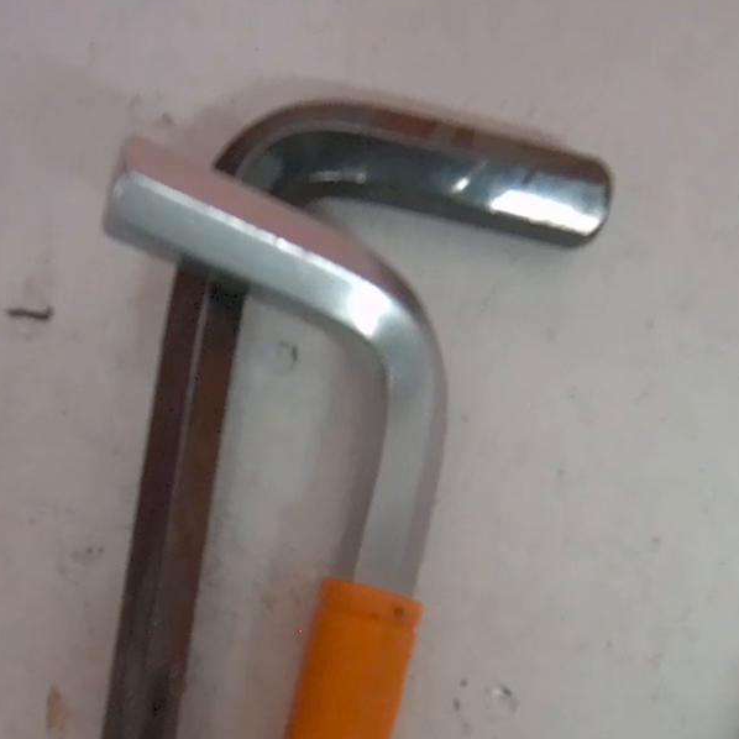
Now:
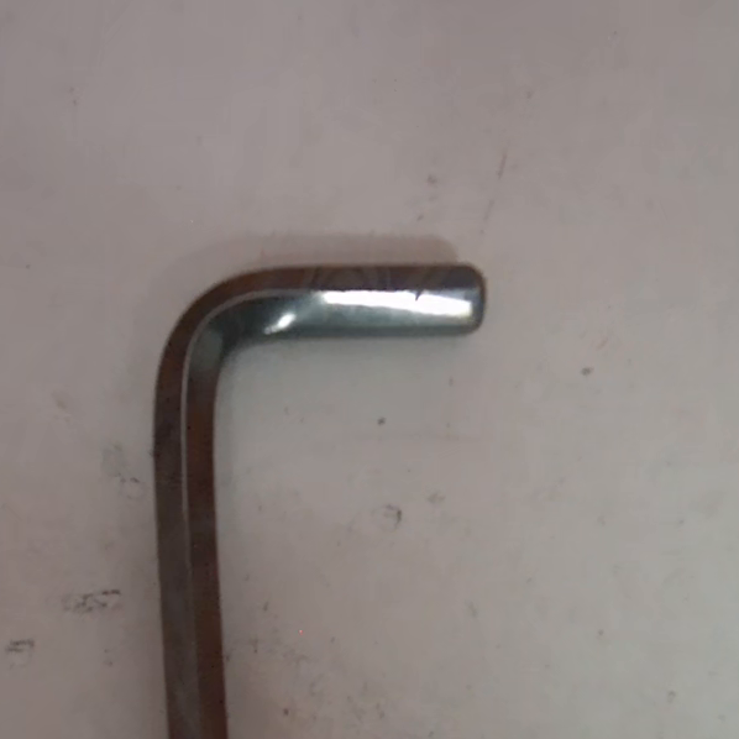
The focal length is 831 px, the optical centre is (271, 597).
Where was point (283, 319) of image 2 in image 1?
moved
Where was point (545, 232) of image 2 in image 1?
out of view
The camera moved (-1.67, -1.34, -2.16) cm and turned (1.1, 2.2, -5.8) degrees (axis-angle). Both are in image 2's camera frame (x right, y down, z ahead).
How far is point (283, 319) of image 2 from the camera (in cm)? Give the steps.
Match in image 1: it moved, so can't triangulate
Estimated depth ≈ 11.4 cm
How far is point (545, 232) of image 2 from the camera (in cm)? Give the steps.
Match in image 1: out of view, so can't triangulate
Estimated depth ≈ 11.9 cm
